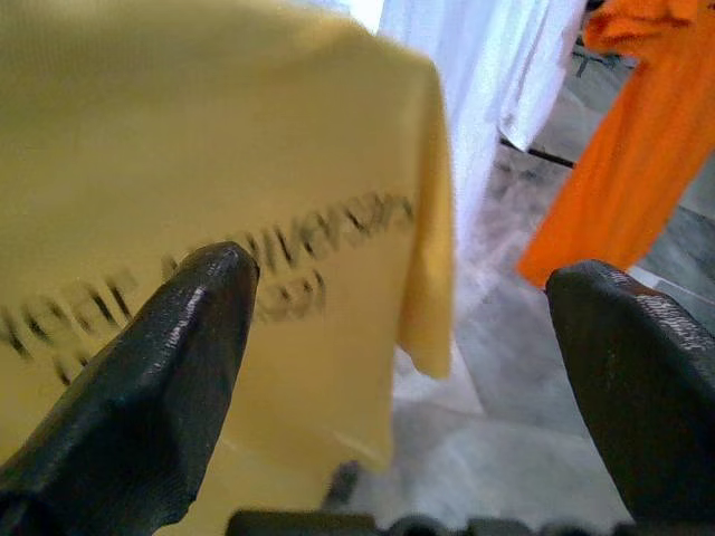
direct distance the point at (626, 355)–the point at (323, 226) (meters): 0.20
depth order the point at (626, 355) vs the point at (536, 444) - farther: point at (536, 444)
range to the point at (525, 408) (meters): 0.86
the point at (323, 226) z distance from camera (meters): 0.26
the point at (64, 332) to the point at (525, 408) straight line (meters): 0.85
